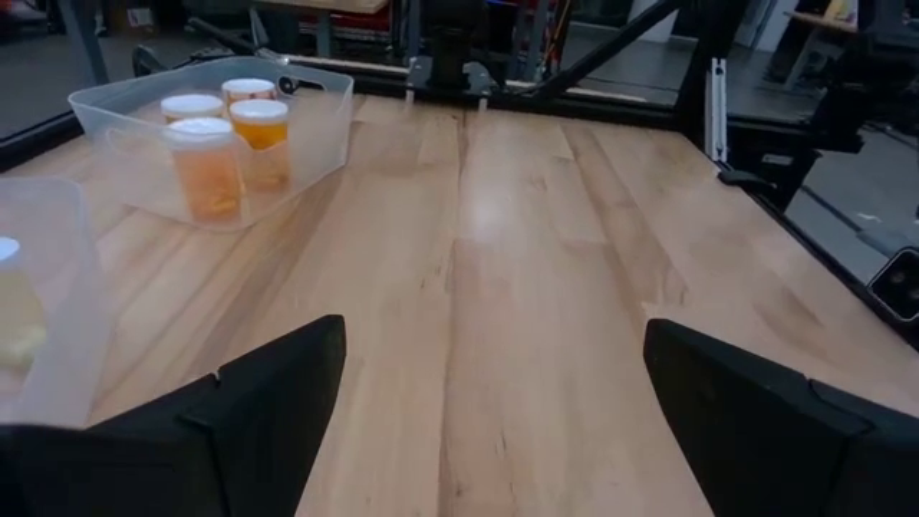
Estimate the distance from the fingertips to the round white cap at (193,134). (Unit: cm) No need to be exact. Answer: 31 cm
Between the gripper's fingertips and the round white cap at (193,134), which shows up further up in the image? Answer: the round white cap at (193,134)
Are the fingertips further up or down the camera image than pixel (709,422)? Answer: up
